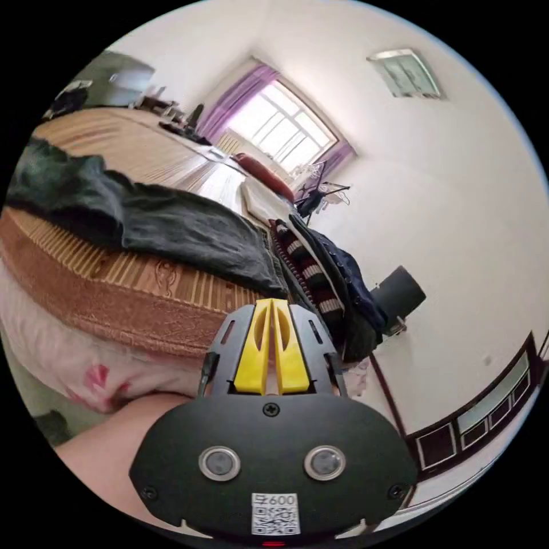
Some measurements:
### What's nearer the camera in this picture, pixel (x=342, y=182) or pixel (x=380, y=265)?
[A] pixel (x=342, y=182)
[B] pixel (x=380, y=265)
[B] pixel (x=380, y=265)

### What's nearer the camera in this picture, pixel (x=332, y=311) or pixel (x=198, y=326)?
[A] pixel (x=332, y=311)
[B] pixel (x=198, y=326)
[B] pixel (x=198, y=326)

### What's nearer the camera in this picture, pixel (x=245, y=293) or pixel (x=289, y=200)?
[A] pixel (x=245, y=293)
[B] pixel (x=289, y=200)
[A] pixel (x=245, y=293)

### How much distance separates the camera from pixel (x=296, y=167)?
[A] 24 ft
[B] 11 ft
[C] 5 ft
[B] 11 ft

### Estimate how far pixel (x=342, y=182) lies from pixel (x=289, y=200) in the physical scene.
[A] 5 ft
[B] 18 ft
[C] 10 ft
[C] 10 ft

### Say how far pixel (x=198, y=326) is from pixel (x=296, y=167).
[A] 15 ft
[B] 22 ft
[A] 15 ft

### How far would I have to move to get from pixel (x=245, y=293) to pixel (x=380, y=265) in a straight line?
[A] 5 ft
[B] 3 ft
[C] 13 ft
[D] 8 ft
[D] 8 ft

